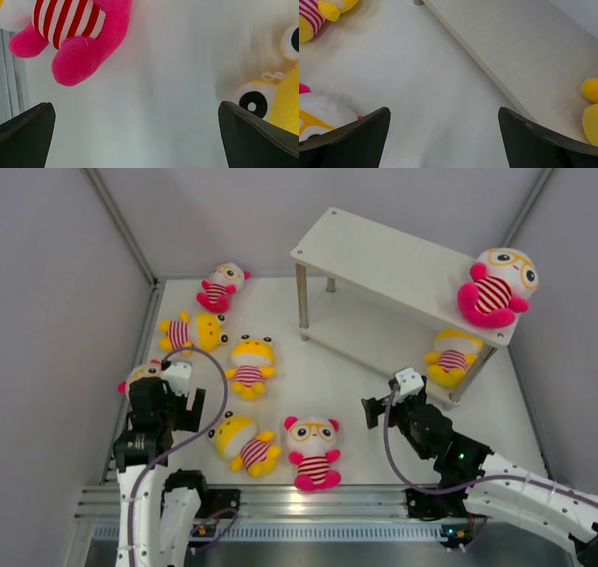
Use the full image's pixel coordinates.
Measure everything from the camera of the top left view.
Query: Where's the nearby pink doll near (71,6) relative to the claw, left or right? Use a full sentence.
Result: The lateral correction needed for the nearby pink doll near (71,6) is to the left.
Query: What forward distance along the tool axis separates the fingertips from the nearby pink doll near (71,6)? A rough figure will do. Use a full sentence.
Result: To be level with the nearby pink doll near (71,6), the gripper must still advance 12 cm.
